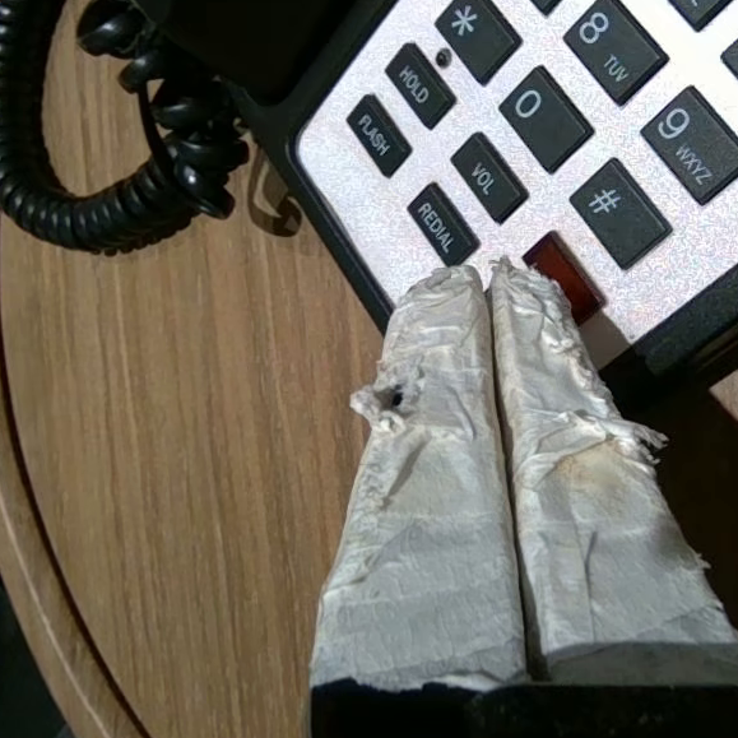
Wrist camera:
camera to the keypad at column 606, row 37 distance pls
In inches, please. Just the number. 4.9
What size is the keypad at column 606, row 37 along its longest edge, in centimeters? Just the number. 1.4
